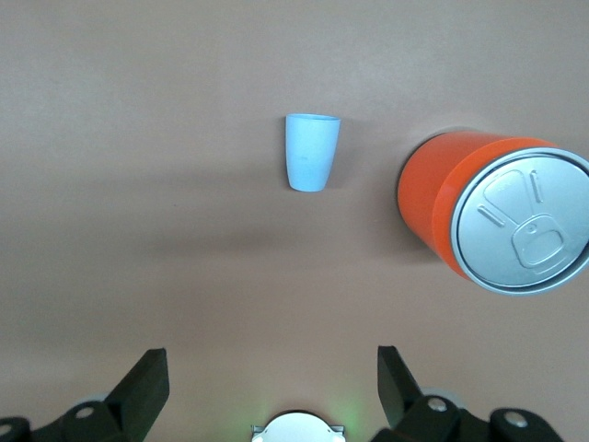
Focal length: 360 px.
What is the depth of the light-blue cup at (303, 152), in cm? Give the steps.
True span ~ 7.0 cm
Endpoints: (286, 151), (334, 154)
Span in pixels = sqrt((334 - 286)**2 + (154 - 151)**2) = 48 px
Distance from the camera = focal length * true span / span in pixels = 360 * 7.0 / 48 = 52.5 cm
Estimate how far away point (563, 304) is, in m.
0.623
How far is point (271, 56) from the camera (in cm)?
52.2
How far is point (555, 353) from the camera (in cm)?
65.2
